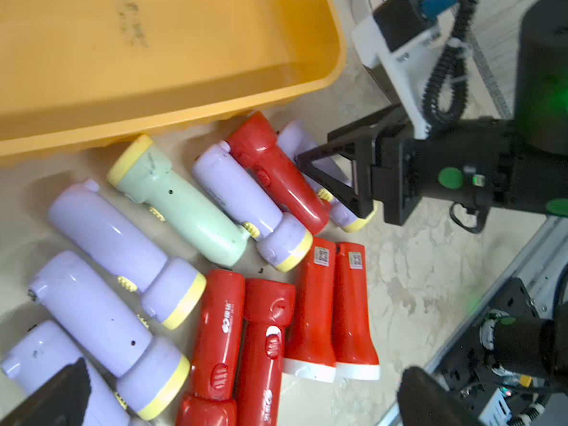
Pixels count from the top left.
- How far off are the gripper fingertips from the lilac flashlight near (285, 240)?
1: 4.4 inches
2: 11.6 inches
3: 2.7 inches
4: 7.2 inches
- 4
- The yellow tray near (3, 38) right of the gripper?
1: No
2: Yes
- 1
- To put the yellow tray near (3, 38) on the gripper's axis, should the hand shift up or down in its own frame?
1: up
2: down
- 1
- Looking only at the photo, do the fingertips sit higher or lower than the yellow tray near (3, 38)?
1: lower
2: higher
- 1
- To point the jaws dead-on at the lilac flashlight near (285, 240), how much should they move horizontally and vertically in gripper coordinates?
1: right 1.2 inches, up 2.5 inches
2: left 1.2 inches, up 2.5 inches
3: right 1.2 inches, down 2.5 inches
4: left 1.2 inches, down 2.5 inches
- 3
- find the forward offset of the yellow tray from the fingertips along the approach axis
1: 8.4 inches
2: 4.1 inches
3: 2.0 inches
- 1
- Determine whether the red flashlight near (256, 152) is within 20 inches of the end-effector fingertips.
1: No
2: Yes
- 2
